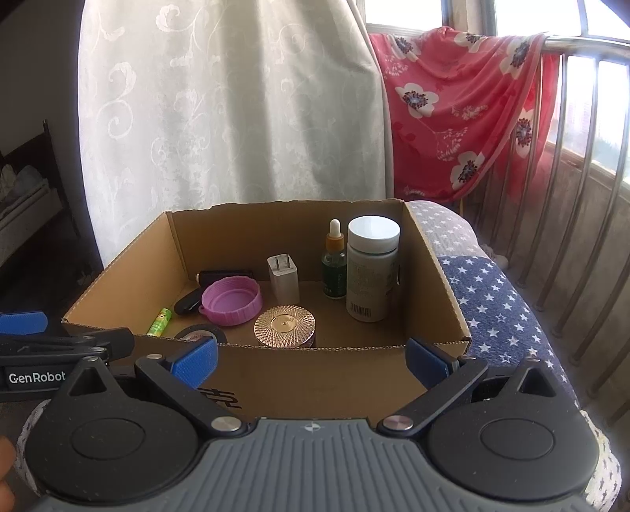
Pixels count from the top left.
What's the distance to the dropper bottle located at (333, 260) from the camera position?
0.334 meters
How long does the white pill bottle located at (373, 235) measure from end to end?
0.115 meters
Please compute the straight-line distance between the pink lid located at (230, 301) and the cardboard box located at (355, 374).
0.227 meters
